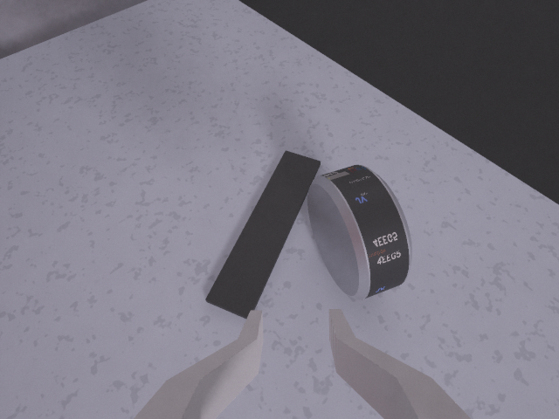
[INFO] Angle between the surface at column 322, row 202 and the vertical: 0°
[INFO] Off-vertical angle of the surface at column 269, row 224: 90°
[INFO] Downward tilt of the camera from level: 58°
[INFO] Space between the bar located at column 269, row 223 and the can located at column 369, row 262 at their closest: 18 millimetres
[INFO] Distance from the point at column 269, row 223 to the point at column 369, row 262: 107 millimetres
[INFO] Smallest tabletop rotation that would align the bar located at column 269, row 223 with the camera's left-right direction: 67°
